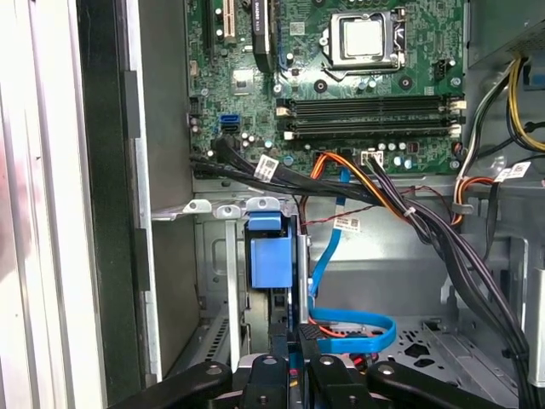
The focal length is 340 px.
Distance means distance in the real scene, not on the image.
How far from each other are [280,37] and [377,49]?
8.6 cm

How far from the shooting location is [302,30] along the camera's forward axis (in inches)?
11.90

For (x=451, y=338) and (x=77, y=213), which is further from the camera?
(x=77, y=213)

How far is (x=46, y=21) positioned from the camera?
1.102 ft

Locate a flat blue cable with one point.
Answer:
(359,345)

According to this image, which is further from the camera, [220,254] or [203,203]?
[220,254]

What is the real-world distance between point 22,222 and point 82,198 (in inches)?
2.88

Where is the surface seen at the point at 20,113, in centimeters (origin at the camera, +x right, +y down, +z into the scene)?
(-25.8, -9.8, 34.3)

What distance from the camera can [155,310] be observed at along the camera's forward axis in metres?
0.17

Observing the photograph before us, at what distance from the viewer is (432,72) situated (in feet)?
0.98

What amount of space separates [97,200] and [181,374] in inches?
3.84

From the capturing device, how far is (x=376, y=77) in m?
0.30

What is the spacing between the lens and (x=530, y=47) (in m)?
0.26

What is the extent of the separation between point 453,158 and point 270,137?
16.7cm

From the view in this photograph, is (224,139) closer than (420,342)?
Yes

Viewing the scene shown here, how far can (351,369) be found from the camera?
0.362 ft

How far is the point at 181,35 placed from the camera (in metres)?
0.30

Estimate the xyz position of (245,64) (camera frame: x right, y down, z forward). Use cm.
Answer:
(-2.3, -13.2, 30.7)
